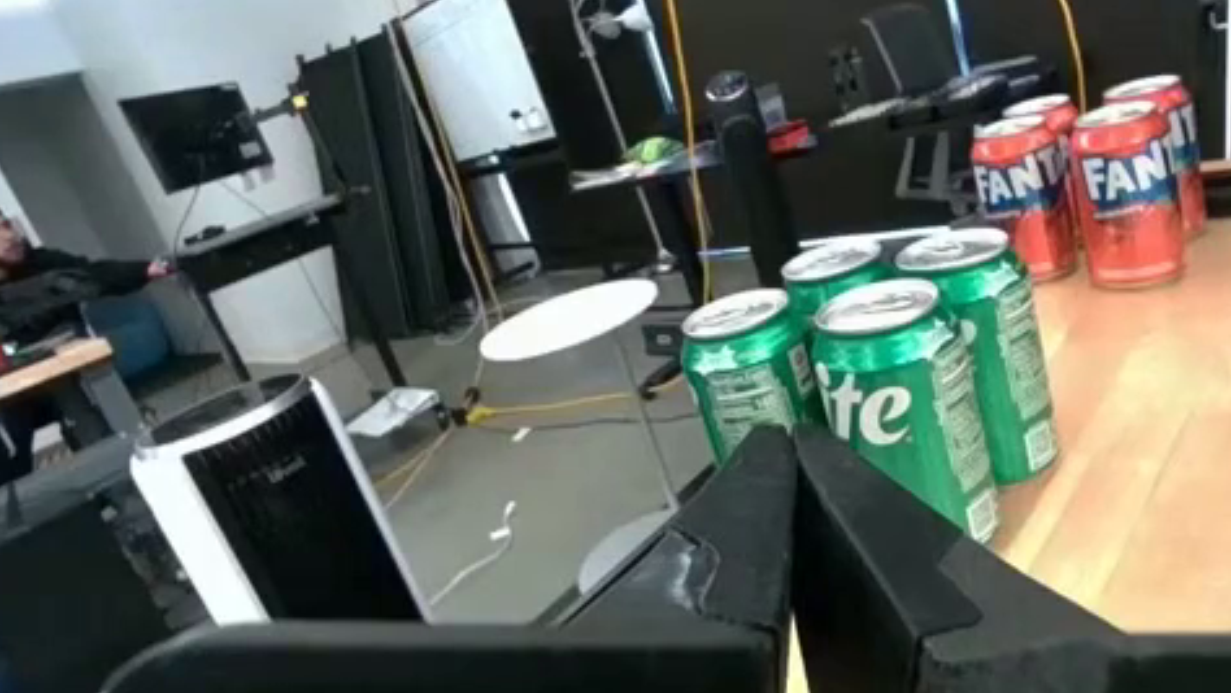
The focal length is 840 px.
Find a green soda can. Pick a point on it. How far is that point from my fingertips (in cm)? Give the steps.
Where the fingertips would meet: at (789, 469), depth ≈ 11.0 cm
Green soda can: at (840, 266), depth ≈ 42.4 cm
Ahead = object depth - fingertip depth = 42.4 - 11.0 = 31.4 cm
Right of the fingertips ≈ 5.5 cm
Down from the fingertips ≈ -4.8 cm
Total distance = √(ahead² + right² + down²) = √(31.4² + 5.5² + (-4.8)²) = 32.2 cm
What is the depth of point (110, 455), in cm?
259.0
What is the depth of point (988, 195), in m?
0.676
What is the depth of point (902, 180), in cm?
321.0
